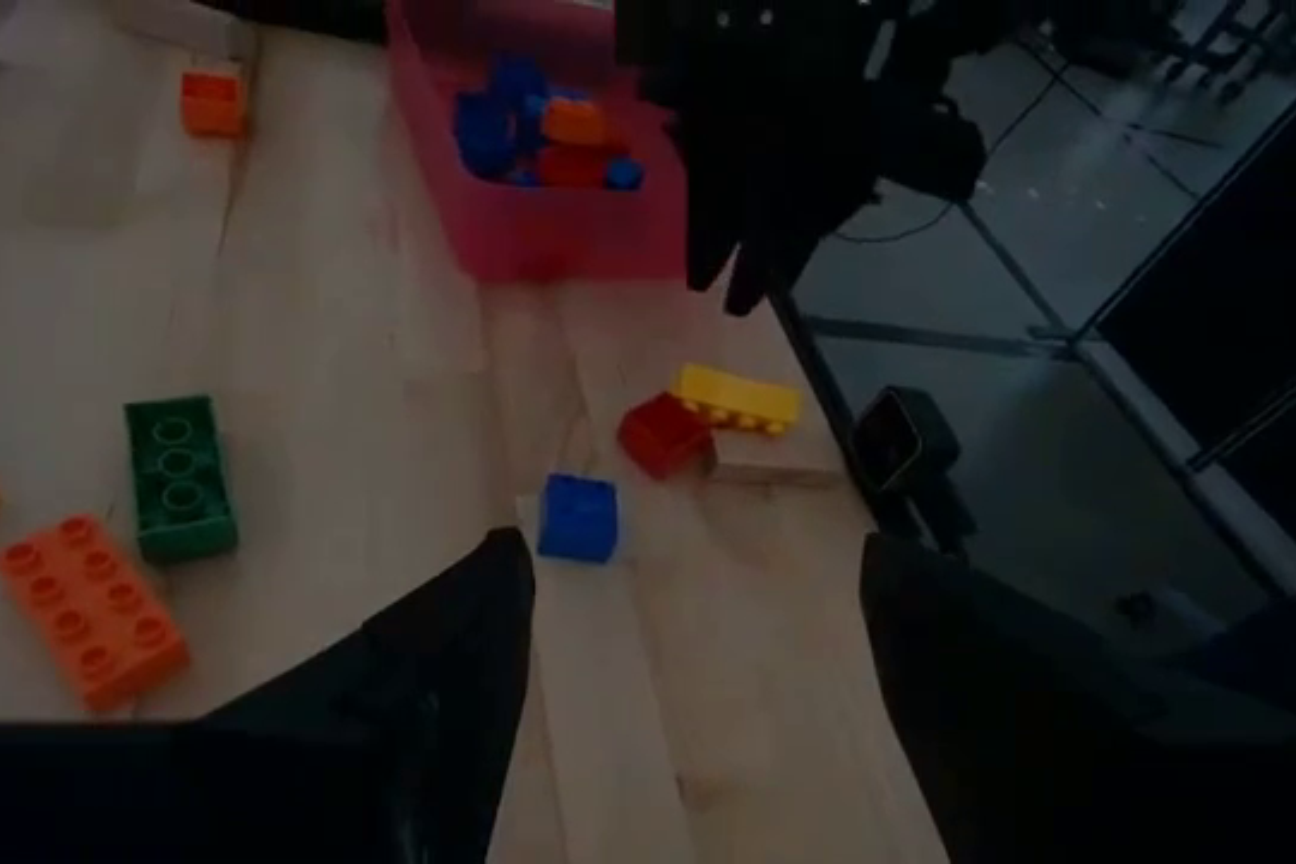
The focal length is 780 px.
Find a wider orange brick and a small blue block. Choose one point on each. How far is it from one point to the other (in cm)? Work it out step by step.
Wider orange brick: at (80, 589), depth ~ 25.8 cm
Small blue block: at (627, 171), depth ~ 51.4 cm
Gap in the image plane ~ 29.0 cm
Depth gap = 51.4 - 25.8 = 25.6 cm
Total distance = sqrt(gap in the image plane**2 + depth gap**2) = sqrt(29.0**2 + 25.6**2) = 38.7 cm
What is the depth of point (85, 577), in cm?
26.0
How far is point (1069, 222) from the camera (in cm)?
286.9
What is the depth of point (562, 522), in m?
0.334
